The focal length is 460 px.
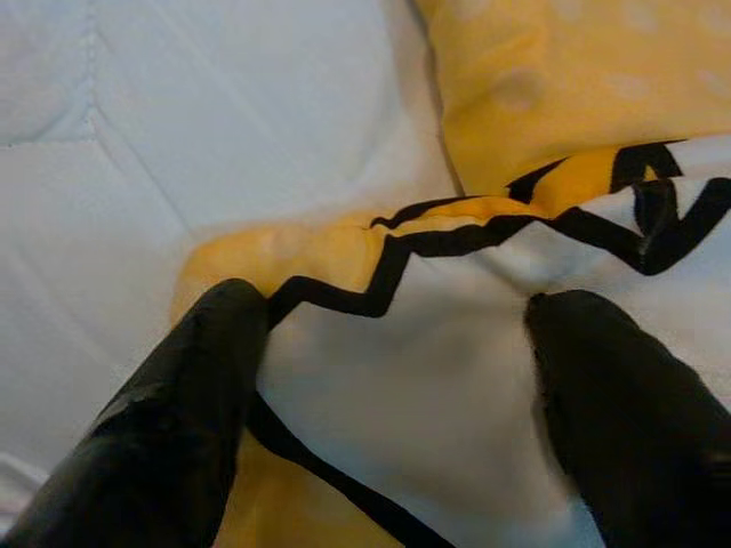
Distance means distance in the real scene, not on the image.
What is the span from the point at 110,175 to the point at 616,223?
0.114 metres

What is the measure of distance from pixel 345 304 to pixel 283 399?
23mm

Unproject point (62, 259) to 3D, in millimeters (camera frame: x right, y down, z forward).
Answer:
(-70, -3, 106)

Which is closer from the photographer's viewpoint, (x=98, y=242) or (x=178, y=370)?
(x=178, y=370)

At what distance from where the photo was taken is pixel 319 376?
9.6cm

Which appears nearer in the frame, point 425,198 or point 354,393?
point 354,393

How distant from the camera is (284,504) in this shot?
93 millimetres

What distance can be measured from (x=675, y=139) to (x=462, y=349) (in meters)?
0.071

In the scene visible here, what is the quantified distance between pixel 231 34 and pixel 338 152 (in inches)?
1.64

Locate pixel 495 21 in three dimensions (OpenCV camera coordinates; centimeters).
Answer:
(3.1, -6.1, 11.1)

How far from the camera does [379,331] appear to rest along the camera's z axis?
98 mm

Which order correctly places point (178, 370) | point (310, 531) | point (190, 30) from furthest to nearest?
point (190, 30)
point (310, 531)
point (178, 370)

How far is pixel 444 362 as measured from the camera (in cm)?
9.7

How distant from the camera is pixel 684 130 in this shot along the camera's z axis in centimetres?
10.8

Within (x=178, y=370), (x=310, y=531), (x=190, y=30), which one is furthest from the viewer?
(x=190, y=30)

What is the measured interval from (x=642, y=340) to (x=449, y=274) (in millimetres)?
38

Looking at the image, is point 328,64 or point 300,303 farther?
point 328,64

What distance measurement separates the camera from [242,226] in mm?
110

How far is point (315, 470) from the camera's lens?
3.68 inches

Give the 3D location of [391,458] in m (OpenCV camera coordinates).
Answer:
(0.005, 0.036, 0.092)

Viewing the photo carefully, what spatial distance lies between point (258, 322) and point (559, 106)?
0.278 feet

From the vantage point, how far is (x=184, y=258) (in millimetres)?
108

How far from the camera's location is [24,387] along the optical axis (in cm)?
10.6
